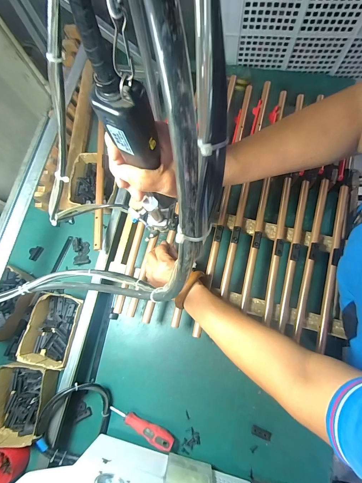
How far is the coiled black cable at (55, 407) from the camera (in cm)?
46.3
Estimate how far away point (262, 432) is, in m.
0.48
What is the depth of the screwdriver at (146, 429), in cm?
47.9
